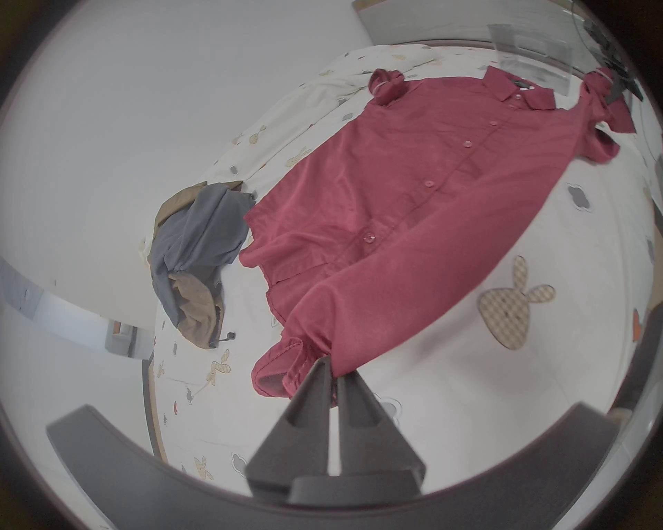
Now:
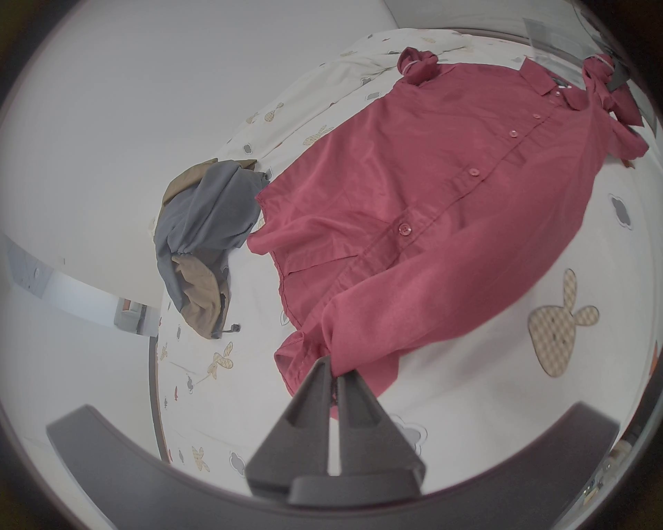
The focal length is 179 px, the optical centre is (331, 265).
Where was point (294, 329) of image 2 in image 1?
[282, 327]
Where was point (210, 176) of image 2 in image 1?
[202, 199]
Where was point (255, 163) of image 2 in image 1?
[241, 184]
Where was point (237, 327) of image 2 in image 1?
[233, 335]
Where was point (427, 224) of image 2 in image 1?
[387, 233]
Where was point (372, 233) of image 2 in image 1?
[342, 242]
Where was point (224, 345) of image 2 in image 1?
[221, 353]
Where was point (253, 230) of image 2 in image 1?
[243, 247]
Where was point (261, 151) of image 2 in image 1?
[246, 173]
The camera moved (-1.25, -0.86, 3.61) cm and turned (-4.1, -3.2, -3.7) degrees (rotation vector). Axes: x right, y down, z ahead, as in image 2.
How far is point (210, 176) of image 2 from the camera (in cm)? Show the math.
Match in image 1: (202, 199)
Lens distortion: too large to triangulate
Estimated depth ≈ 28.9 cm
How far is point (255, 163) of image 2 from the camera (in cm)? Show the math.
Match in image 1: (241, 184)
Lens distortion: too large to triangulate
Estimated depth ≈ 48.7 cm
